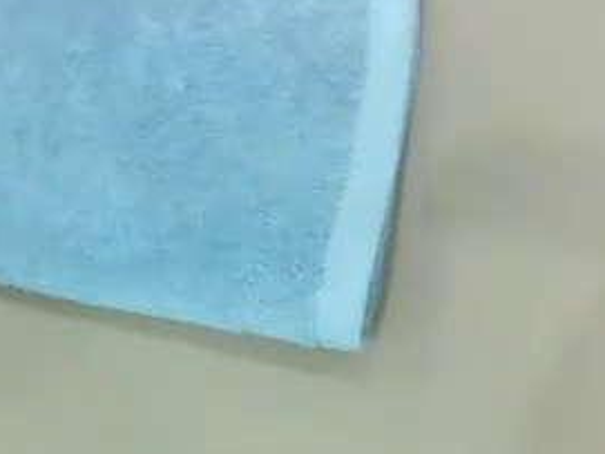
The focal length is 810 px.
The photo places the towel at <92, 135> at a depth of 36.5 cm.
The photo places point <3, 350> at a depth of 36.9 cm.
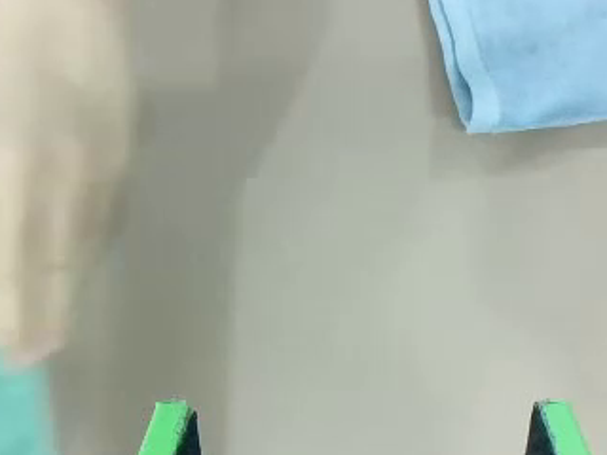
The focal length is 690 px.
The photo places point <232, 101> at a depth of 52.3 cm.
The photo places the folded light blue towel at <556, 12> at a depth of 46.2 cm.
